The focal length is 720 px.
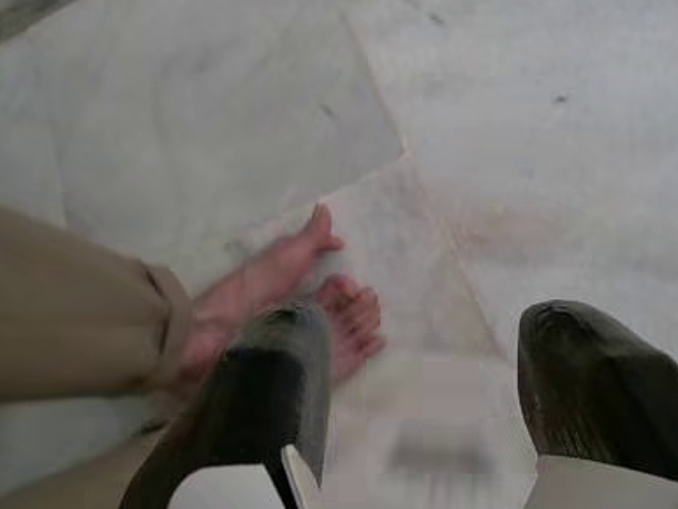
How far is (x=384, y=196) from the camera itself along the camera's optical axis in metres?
0.702

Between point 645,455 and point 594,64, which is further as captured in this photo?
point 594,64

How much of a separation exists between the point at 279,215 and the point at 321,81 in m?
0.142

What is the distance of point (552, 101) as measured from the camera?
667mm

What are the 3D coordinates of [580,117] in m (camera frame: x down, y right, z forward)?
(-0.128, 0.224, 0.658)

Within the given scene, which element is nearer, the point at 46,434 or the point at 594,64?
the point at 594,64

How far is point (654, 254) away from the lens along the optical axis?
626mm

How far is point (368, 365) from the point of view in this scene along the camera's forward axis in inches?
27.17

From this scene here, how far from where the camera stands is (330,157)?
72.3 centimetres

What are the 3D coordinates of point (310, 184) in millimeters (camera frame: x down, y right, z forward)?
(-71, -28, 726)

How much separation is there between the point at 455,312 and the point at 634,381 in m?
0.604

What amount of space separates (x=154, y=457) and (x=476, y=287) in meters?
0.609

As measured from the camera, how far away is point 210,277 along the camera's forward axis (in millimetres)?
753

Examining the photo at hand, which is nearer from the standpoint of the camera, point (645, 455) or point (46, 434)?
point (645, 455)

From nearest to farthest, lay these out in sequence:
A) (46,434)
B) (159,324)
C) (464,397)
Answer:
(159,324) → (464,397) → (46,434)

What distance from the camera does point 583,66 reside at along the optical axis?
0.661 metres

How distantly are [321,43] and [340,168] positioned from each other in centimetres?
13.3

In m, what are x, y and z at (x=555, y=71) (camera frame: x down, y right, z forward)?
(-0.172, 0.204, 0.668)

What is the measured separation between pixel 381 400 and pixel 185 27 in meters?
0.451

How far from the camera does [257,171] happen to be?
0.746m

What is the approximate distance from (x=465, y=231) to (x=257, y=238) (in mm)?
212

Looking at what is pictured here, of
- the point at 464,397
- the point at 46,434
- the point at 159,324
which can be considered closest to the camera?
the point at 159,324

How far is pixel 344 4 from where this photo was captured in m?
0.736
